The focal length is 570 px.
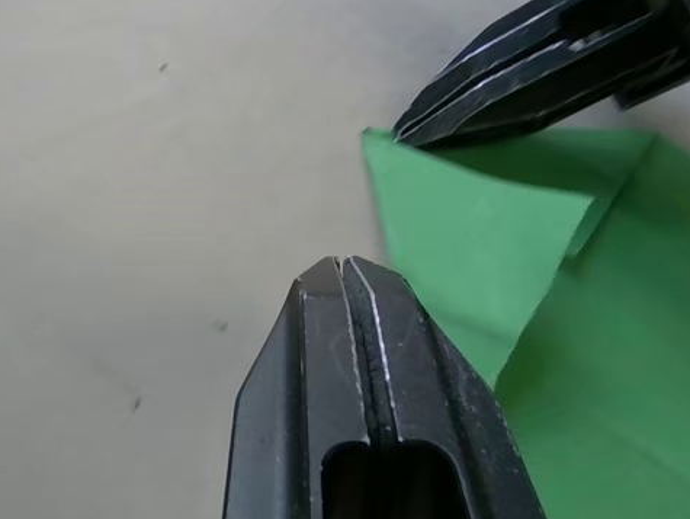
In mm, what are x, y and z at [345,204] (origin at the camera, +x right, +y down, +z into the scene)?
(0, -15, 159)

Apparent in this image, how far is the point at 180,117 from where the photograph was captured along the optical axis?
170 mm

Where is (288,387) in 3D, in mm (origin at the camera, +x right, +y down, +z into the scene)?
(-6, 14, 64)

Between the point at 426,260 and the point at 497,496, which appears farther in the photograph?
the point at 426,260

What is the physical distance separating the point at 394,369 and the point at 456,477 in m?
0.013

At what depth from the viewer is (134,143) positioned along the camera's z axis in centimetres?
16.3

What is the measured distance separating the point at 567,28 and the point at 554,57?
0.039 feet

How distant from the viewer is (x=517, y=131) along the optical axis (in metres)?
0.165

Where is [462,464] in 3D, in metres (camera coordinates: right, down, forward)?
(0.012, 0.021, 0.060)

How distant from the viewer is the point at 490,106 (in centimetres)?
15.4

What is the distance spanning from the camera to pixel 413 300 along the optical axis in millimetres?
76

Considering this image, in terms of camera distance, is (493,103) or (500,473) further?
(493,103)

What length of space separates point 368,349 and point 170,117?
0.417 ft

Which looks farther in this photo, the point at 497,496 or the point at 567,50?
the point at 567,50

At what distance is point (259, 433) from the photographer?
0.061 m

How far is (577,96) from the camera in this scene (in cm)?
15.3

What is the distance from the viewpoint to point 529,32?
15.2 centimetres

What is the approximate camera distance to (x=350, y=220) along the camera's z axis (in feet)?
0.514

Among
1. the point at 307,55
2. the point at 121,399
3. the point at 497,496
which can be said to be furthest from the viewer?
the point at 307,55

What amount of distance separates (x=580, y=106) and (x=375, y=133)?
0.186 ft

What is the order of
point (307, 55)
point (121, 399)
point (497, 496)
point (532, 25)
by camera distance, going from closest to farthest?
1. point (497, 496)
2. point (121, 399)
3. point (532, 25)
4. point (307, 55)
